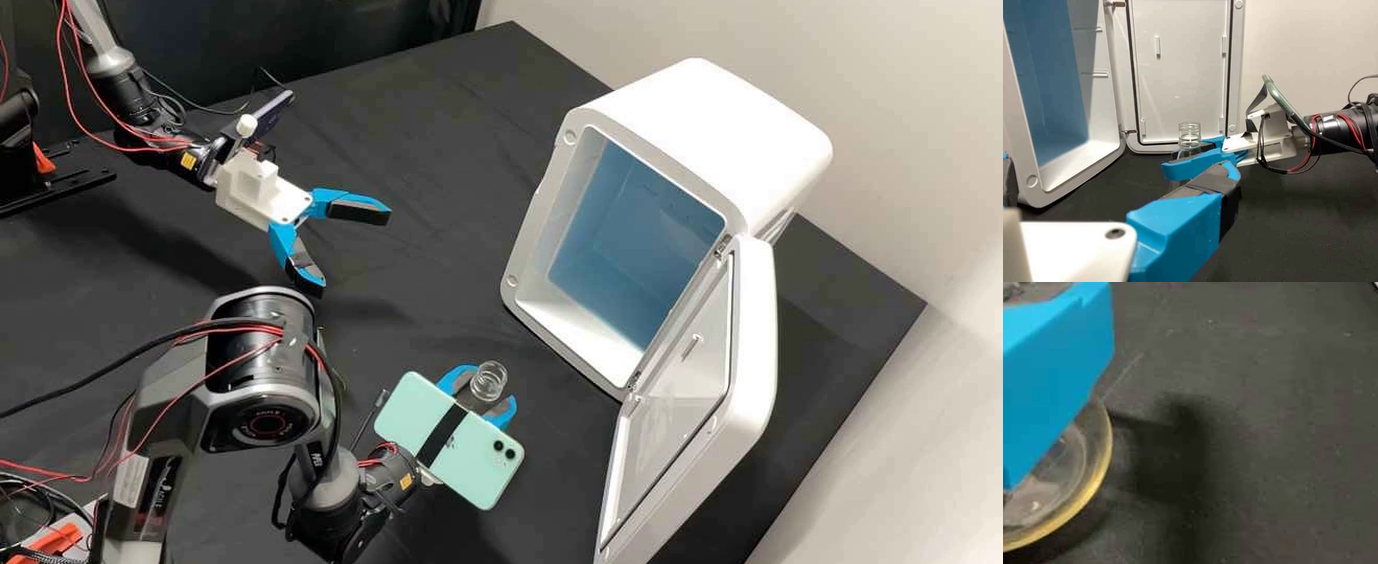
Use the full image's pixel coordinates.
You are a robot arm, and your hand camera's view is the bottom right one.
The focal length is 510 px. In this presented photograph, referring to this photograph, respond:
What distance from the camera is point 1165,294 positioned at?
0.304 metres

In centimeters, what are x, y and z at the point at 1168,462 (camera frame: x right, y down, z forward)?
(-0.9, 1.6, 21.7)

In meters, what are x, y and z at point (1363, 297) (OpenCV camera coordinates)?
(0.103, -0.075, 0.295)

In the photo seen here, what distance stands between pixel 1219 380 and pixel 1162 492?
68mm

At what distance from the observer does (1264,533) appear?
191 mm

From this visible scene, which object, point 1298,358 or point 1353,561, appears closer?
point 1353,561

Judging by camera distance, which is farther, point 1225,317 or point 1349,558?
point 1225,317

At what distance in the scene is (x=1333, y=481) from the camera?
0.672 feet

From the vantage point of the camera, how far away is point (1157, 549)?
0.190 meters

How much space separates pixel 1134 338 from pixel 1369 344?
0.125 meters

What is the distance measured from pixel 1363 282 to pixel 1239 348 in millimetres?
105

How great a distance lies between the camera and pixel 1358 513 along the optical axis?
194 mm

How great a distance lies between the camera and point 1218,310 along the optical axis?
291 mm

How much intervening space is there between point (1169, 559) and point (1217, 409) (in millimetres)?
75

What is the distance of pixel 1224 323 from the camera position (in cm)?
28.2

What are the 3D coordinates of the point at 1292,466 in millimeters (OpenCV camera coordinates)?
(41, 18, 211)

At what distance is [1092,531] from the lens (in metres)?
0.197

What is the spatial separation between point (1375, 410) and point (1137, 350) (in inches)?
4.80

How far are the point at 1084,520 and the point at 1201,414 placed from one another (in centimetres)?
6.7

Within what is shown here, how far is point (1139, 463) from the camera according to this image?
0.217 metres

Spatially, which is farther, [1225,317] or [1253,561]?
[1225,317]
